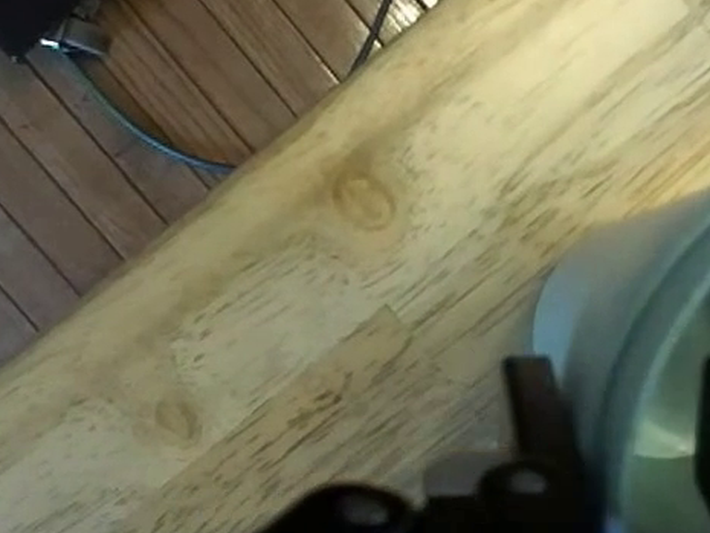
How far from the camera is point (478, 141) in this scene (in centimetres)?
26.1

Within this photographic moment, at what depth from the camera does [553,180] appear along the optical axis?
0.261 m

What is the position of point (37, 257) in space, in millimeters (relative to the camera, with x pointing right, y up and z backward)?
(-333, 9, -1209)

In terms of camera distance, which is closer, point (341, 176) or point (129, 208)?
point (341, 176)

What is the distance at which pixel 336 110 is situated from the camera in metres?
0.262

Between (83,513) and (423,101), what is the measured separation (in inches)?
4.93

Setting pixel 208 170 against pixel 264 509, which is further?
pixel 208 170

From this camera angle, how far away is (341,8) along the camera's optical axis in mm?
1185

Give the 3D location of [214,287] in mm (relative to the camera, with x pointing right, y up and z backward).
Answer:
(-32, -5, -263)

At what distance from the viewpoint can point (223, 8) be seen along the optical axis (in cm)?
118.4

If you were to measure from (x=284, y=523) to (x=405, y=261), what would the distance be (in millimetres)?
148

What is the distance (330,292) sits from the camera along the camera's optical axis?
263 millimetres

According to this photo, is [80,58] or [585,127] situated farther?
[80,58]

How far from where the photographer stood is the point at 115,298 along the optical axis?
26.6 centimetres

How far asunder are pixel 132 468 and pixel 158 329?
0.033 m

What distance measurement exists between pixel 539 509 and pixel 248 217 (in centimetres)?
15.4

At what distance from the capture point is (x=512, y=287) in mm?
263

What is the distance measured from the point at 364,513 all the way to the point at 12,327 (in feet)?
3.795

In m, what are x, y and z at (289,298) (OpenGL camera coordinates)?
(-0.015, -0.008, -0.263)

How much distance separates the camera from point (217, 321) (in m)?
0.263

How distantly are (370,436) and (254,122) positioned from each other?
95.7 centimetres
